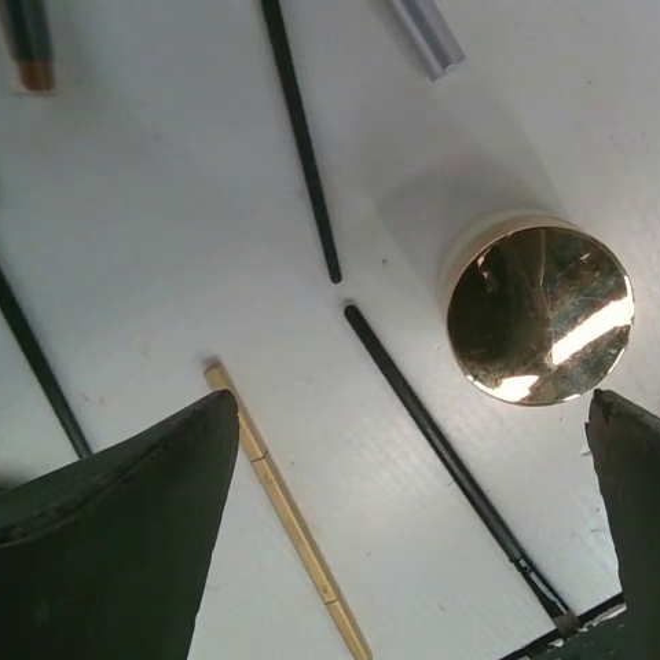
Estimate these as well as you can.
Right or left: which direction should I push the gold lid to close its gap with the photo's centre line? left
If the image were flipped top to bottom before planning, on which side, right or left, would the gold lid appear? right
